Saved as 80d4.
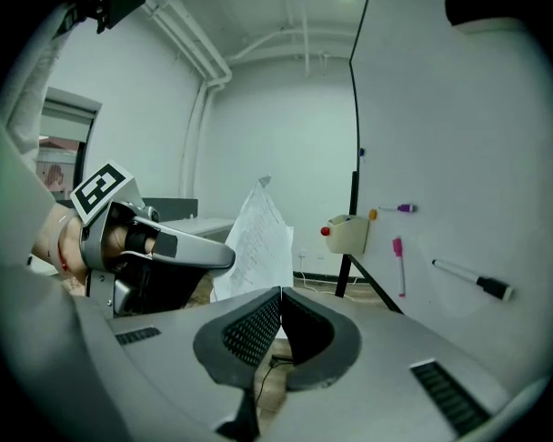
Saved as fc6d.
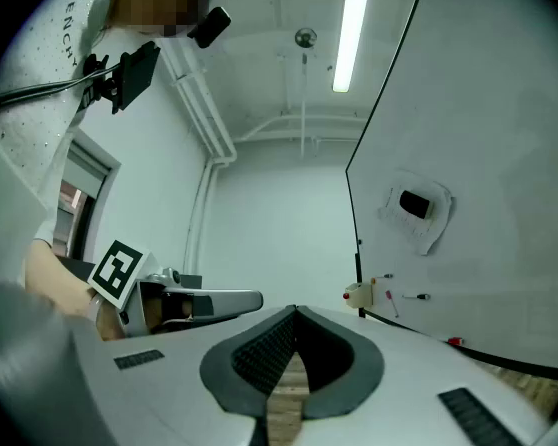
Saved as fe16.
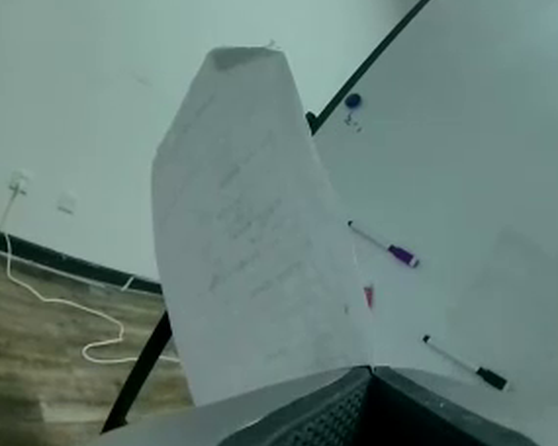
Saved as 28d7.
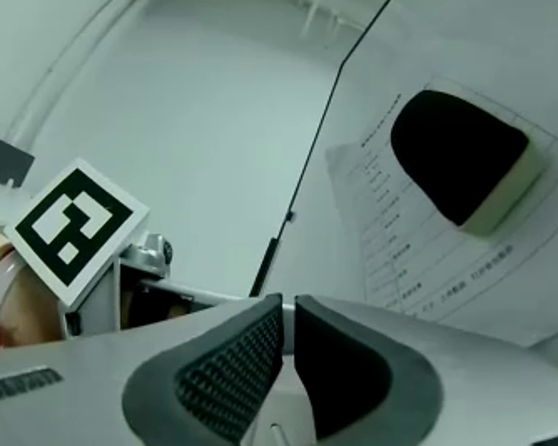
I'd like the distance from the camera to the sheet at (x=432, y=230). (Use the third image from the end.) approx. 0.28m
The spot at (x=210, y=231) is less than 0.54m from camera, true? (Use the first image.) no
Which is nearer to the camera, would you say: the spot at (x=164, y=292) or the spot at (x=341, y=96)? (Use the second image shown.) the spot at (x=164, y=292)
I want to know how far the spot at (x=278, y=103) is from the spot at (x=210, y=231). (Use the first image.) approx. 1.86m
